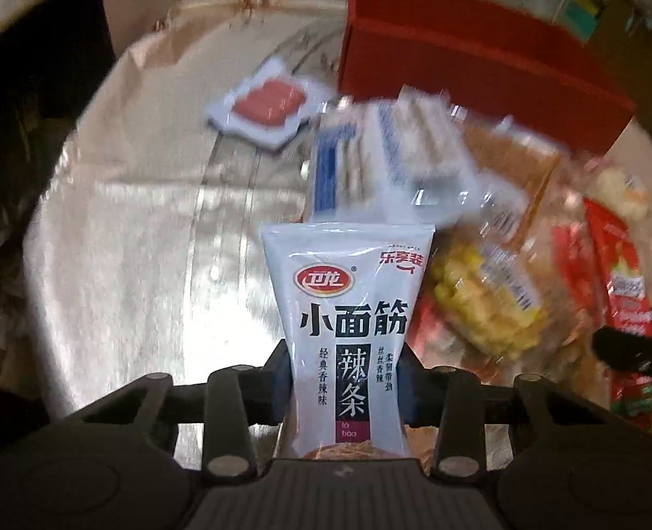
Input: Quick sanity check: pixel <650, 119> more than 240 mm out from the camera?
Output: Yes
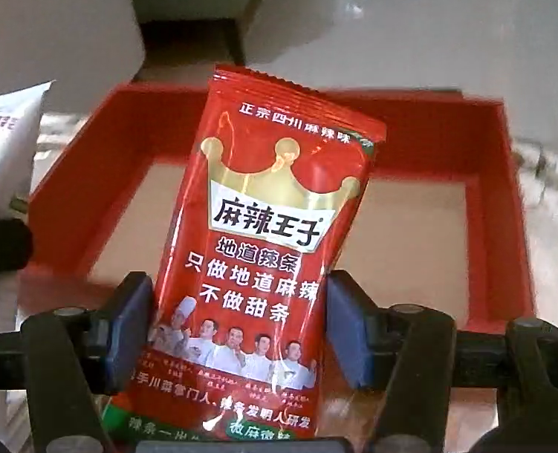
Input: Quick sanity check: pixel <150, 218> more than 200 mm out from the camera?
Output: Yes
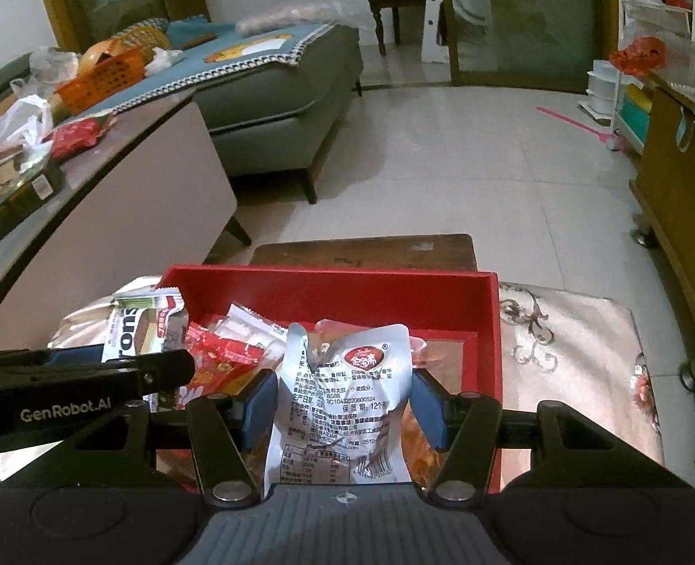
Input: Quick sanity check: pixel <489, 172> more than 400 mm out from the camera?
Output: Yes
